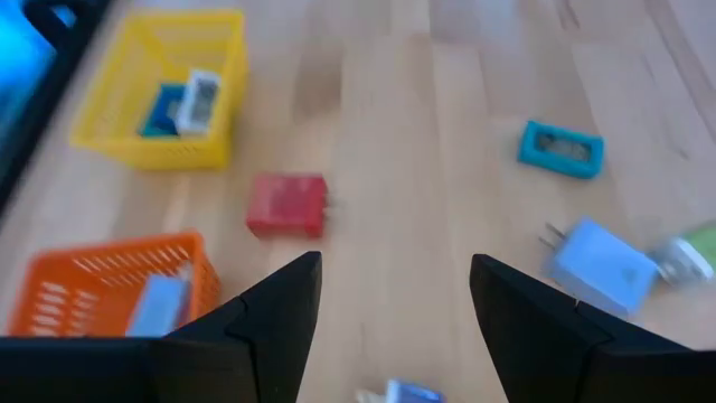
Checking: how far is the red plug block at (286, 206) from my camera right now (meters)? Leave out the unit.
0.275
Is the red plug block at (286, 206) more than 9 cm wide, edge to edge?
no
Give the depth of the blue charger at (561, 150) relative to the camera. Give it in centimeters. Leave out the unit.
30.4
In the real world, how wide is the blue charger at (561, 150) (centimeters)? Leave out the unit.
3.8
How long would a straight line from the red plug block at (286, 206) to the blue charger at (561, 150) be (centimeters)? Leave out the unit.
23.2
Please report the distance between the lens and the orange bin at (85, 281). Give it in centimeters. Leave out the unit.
25.5
